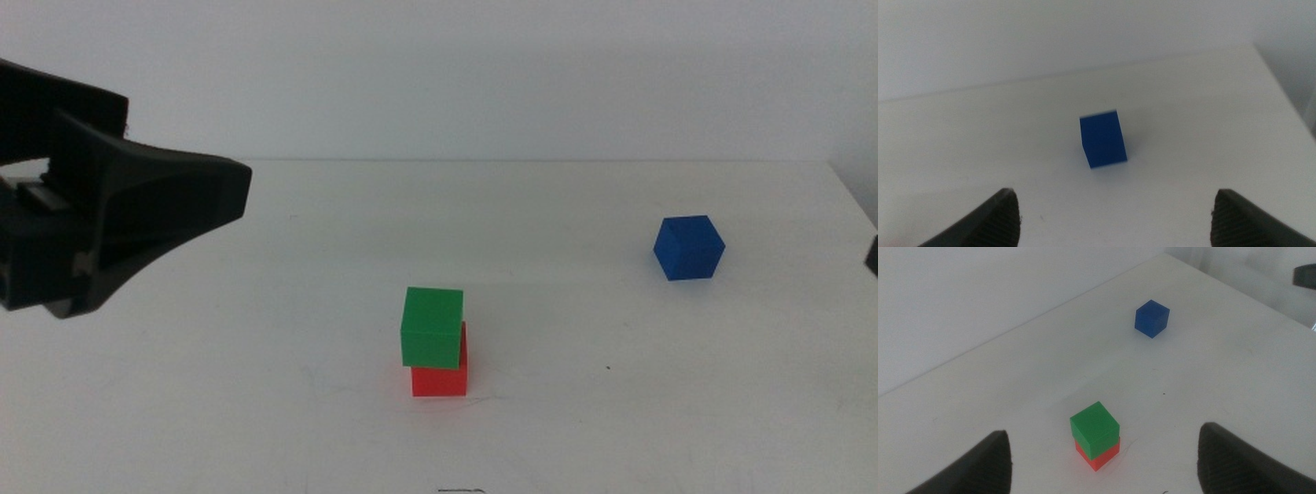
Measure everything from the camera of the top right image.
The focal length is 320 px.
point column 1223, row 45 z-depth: 56.4 cm
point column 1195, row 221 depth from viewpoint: 34.4 cm
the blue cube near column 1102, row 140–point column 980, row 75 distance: 33.4 cm
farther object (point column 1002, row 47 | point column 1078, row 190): point column 1002, row 47
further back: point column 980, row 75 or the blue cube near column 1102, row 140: point column 980, row 75
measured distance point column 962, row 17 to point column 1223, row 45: 44.2 cm
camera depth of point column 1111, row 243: 34.4 cm
